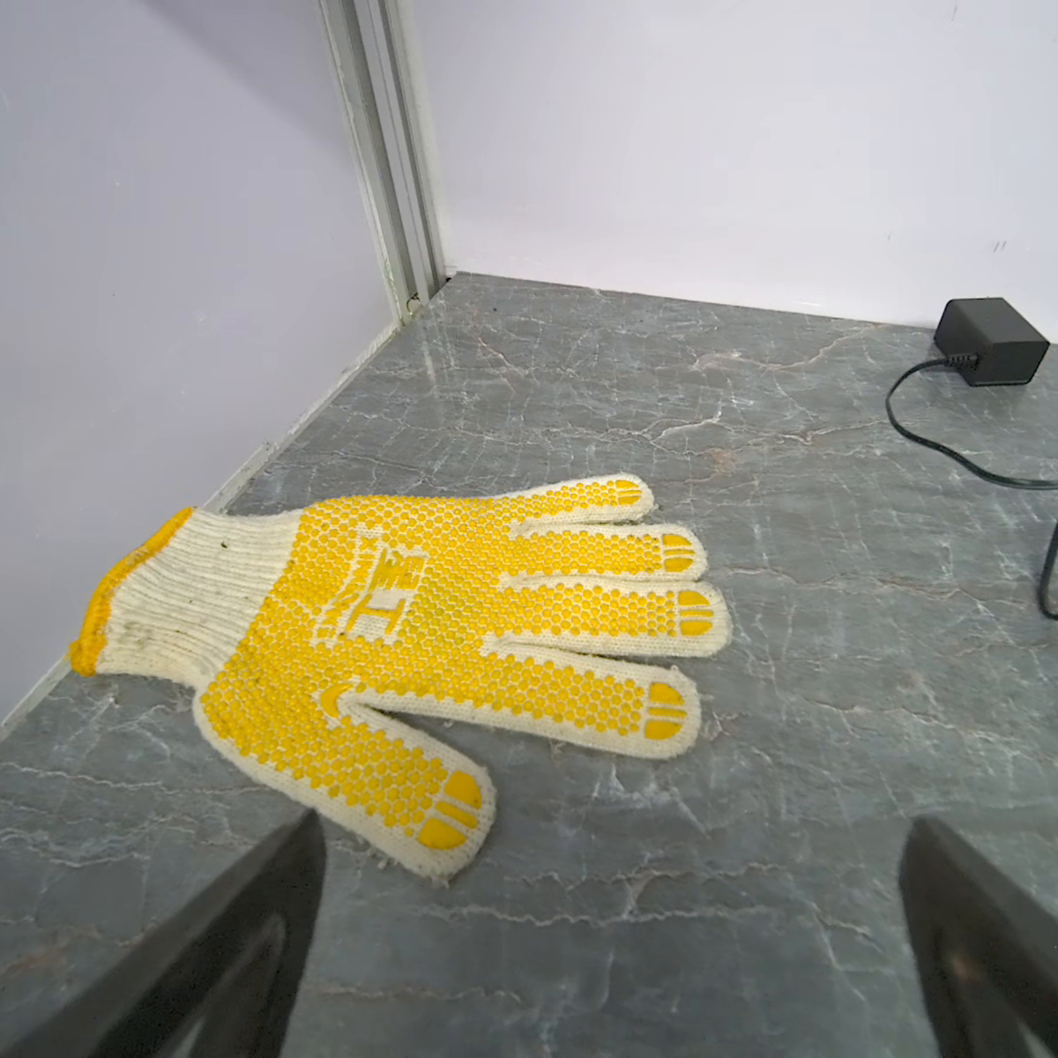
Sweeping a ruler's edge top-to-bottom across the picture, which object does it meet first, the yellow glove seen at (349, 607) or the black plug seen at (989, 343)? Return JSON.
Answer:
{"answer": "the black plug"}
Turn this picture upside down. Is the black plug seen at (989, 343) then on the right or left of the yellow glove seen at (349, 607)? Return JSON.
Answer:
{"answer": "left"}
If you cut the photo vertically between the yellow glove seen at (349, 607) and the black plug seen at (989, 343), would the black plug seen at (989, 343) be on the right-hand piece? Return JSON.
Answer:
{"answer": "yes"}
Taking image rows numbered from the top, is the row of the yellow glove seen at (349, 607) minus the row of the black plug seen at (989, 343) positive or negative? Return JSON.
Answer:
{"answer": "positive"}
